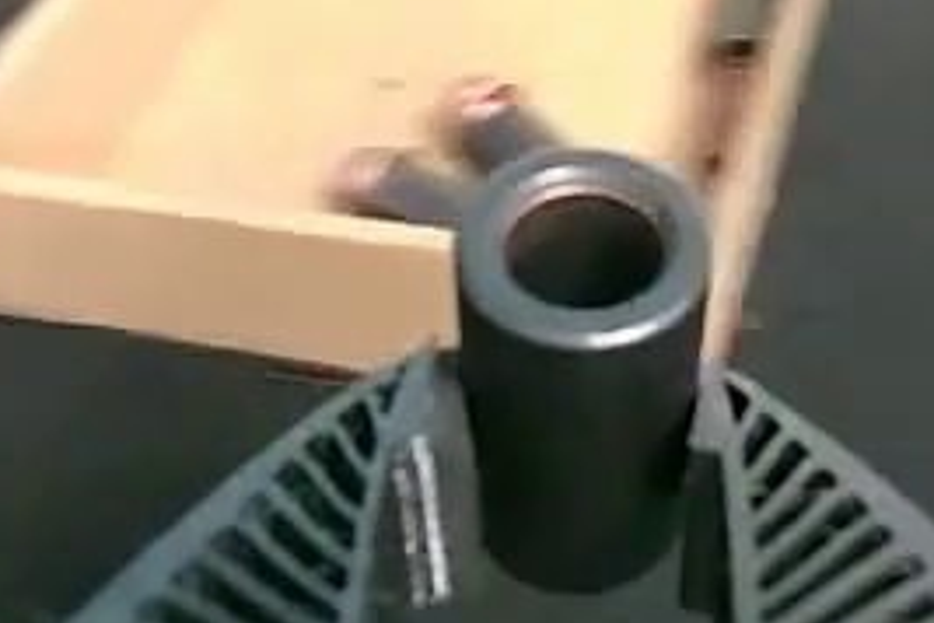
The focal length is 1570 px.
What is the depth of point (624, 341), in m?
0.11
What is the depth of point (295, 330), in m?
0.31
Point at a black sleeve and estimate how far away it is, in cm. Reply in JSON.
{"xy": [575, 344], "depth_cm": 10.7}
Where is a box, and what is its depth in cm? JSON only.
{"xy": [75, 110], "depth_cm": 34.2}
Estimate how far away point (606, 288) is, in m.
0.13
